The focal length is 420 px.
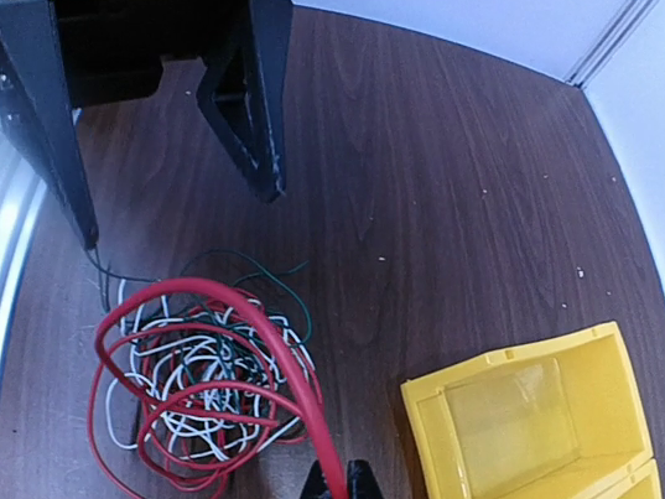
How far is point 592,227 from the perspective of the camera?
0.444 meters

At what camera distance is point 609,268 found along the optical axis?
422 mm

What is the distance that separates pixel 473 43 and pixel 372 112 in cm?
32.3

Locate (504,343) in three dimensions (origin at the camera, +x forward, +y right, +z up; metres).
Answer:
(0.340, 0.150, -0.082)

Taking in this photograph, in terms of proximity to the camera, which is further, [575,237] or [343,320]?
[575,237]

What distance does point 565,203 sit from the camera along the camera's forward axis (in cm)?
44.7

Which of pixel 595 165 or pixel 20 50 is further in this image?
pixel 595 165

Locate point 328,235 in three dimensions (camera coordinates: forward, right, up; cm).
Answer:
(34.4, -0.3, 1.1)

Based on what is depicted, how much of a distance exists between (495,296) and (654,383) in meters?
0.247

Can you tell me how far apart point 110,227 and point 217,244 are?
0.088 meters

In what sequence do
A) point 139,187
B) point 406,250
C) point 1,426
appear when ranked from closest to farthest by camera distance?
point 1,426 < point 139,187 < point 406,250

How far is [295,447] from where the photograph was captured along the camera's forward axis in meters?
0.263

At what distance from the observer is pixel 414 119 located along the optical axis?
0.438 m

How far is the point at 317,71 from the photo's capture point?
43.6 cm

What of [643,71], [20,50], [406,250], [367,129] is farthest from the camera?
[643,71]

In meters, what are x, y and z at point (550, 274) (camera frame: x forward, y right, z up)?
(0.390, 0.222, -0.025)

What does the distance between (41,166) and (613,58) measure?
2.621 feet

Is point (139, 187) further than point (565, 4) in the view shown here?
No

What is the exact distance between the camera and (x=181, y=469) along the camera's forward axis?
23.5 centimetres

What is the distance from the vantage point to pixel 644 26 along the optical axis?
0.488 meters

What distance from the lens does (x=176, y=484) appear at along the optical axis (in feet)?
0.749

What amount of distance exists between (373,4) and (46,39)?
1.843 ft

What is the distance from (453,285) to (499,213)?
4.31 inches
